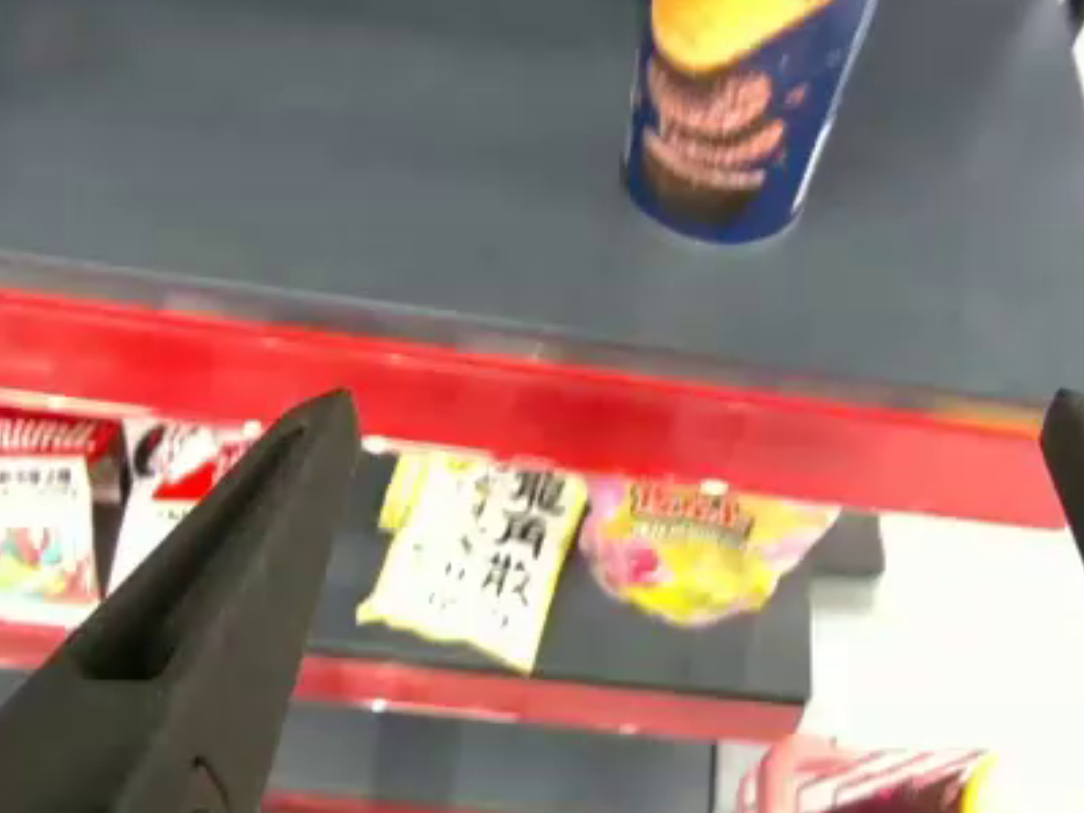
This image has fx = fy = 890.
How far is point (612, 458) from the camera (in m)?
0.29
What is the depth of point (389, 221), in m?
0.28
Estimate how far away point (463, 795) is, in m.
0.96
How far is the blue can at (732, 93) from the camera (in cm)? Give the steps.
Real span ≈ 5.7 cm
Edge pixels: (640, 82), (834, 107)
Span in the image = √((834 - 640)² + (107 - 82)²) = 196 px
Depth = focal length · real span / span in the image = 890 · 5.7 / 196 = 25.9 cm
